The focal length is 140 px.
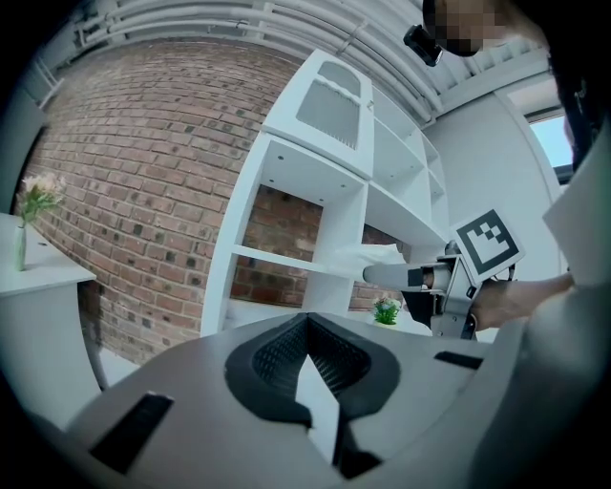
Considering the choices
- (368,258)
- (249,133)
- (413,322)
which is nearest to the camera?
(368,258)

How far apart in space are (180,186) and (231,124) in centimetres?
35.6

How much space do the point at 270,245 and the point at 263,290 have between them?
18.0 cm

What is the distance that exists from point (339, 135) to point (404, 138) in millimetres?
712

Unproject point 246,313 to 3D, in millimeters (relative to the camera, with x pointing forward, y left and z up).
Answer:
(433, 195, -232)

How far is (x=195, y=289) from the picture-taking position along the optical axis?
440 millimetres

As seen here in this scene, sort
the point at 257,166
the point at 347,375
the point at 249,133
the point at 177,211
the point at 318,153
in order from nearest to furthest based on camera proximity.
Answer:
the point at 347,375, the point at 257,166, the point at 318,153, the point at 177,211, the point at 249,133

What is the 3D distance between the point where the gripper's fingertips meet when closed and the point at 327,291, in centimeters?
28.5

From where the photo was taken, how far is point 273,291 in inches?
21.89

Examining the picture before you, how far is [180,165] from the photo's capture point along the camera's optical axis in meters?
0.421

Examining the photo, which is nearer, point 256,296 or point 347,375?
point 347,375

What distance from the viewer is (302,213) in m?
0.615

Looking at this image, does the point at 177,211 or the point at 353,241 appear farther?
the point at 177,211

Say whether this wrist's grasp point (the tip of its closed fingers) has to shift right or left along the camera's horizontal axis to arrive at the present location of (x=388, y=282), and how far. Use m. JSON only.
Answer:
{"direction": "right", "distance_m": 0.087}

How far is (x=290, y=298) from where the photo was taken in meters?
0.583

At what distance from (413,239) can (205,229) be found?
985mm

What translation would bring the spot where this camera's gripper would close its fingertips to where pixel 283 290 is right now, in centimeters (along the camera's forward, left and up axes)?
(46.2, 10.1, -13.9)

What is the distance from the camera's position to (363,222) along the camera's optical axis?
339 mm

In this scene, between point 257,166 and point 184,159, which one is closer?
point 257,166

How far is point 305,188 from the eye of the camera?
0.440 m

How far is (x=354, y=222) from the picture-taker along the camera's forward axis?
0.354 metres

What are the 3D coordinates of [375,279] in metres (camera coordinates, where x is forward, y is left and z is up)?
(0.162, -0.084, -0.043)

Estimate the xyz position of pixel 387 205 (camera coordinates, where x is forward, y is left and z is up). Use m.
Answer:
(0.448, -0.279, 0.131)

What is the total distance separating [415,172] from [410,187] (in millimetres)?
88

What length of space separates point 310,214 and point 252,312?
1.494ft

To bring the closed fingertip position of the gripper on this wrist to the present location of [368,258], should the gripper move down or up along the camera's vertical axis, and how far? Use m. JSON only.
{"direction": "up", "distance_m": 0.033}

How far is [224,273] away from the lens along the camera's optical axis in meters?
0.221
